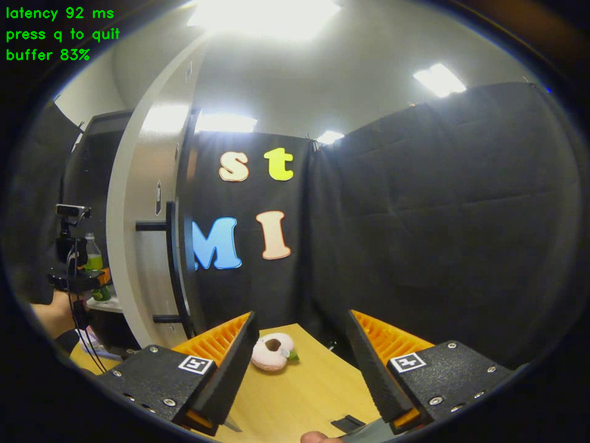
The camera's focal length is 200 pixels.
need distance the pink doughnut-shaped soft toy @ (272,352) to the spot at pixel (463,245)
32.2 inches
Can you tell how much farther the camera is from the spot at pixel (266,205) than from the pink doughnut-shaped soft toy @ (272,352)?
23.1 inches
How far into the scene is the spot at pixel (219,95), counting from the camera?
68.6 inches
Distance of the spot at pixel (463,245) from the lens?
21.2 inches
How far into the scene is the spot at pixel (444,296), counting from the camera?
22.3 inches
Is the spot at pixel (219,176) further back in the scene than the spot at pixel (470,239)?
Yes
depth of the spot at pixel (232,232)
38.3 inches
